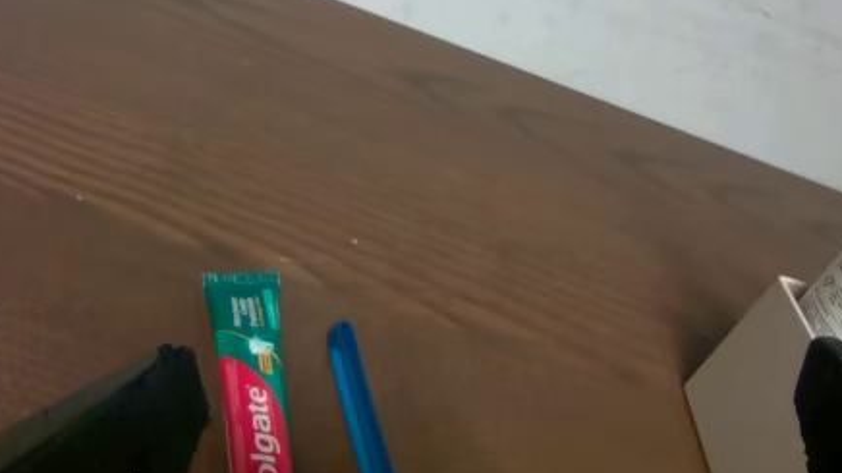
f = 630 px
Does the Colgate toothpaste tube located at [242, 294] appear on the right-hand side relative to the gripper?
No

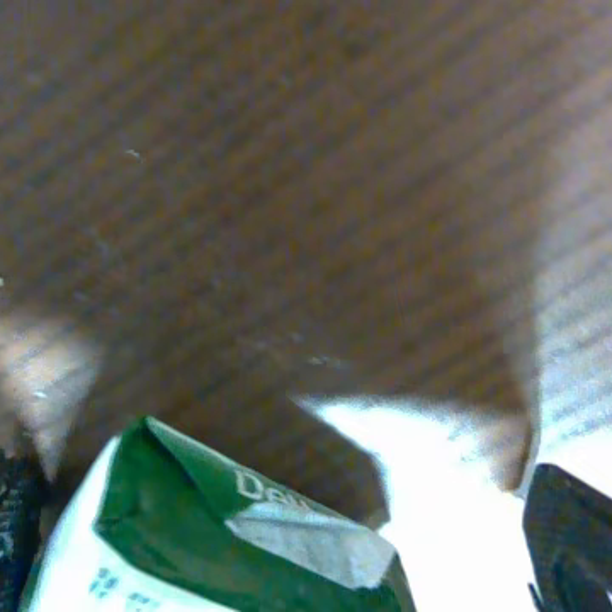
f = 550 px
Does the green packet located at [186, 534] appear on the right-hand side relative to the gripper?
No

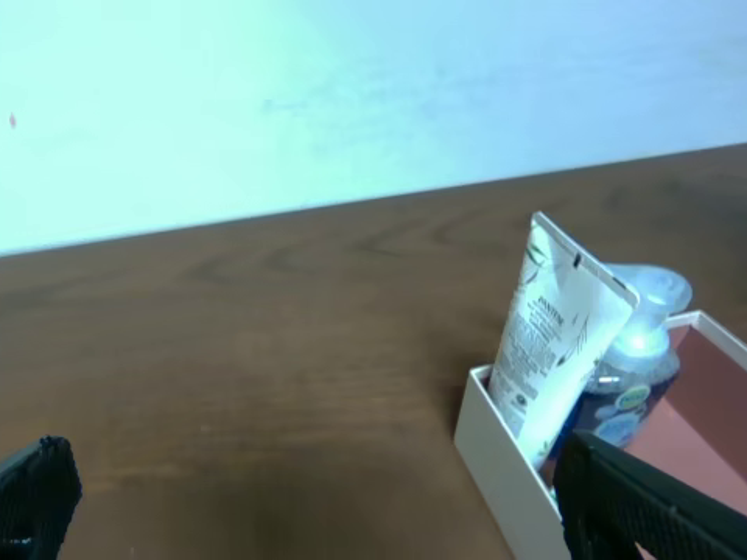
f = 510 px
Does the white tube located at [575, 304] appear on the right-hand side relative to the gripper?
Yes

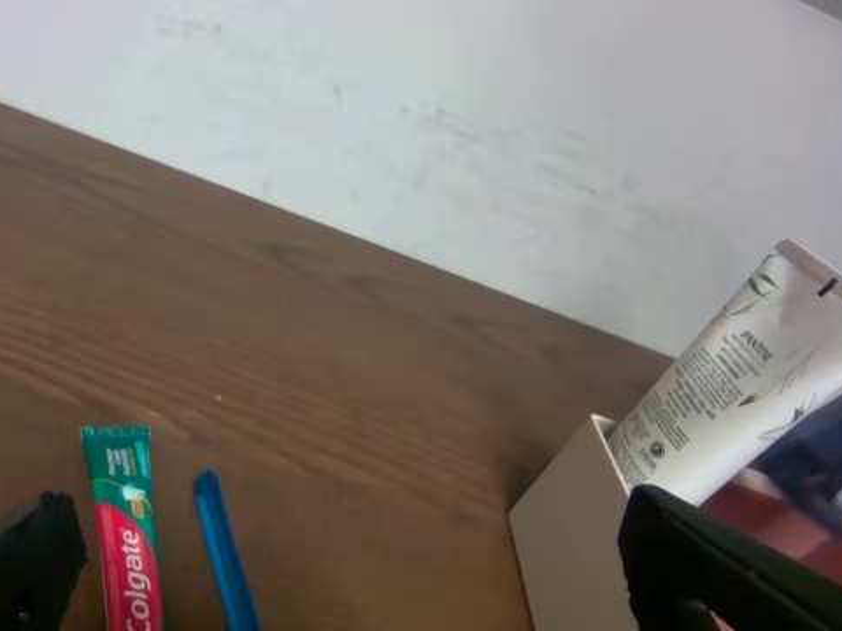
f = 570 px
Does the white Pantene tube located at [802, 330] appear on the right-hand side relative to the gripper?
Yes

